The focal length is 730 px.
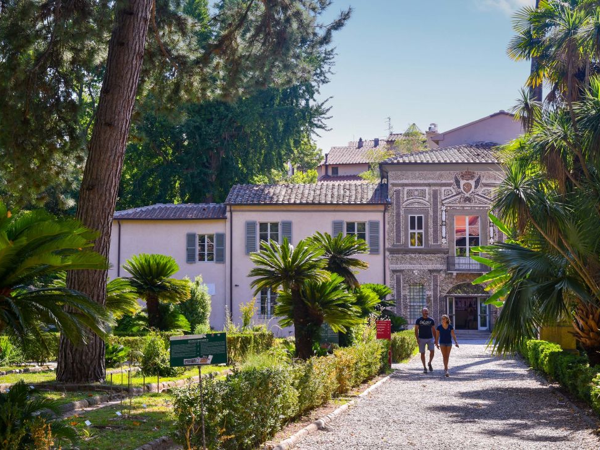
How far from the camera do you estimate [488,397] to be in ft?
44.8

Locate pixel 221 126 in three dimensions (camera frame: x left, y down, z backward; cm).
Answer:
(431, -544, -4003)

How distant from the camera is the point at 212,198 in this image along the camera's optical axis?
41.4 metres

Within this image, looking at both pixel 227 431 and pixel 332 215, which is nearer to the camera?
pixel 227 431

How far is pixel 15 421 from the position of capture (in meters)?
6.78

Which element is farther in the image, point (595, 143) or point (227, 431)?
point (595, 143)

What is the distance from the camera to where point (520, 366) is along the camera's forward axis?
21684 mm

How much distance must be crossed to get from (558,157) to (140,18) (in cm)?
845

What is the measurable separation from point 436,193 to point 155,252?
14591mm

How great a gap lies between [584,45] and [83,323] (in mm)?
11887

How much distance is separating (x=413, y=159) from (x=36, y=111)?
83.9 ft

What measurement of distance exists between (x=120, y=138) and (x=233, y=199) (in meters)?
22.0

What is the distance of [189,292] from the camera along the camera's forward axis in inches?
814

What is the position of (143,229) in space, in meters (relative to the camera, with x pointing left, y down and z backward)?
(7.63, 0.21, -35.26)

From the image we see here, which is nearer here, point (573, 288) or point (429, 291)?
point (573, 288)

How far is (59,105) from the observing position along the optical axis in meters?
15.2

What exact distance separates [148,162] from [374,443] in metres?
35.2

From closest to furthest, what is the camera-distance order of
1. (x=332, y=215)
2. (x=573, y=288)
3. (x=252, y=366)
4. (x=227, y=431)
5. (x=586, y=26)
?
(x=227, y=431) → (x=252, y=366) → (x=573, y=288) → (x=586, y=26) → (x=332, y=215)

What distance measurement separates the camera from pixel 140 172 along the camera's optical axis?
141 ft

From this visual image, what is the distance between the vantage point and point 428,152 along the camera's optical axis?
39.2 metres

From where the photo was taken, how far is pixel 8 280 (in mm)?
7248

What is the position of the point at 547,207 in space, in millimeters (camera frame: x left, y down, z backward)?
(-4431, -311, -13095)

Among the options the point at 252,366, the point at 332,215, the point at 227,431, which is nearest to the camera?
the point at 227,431
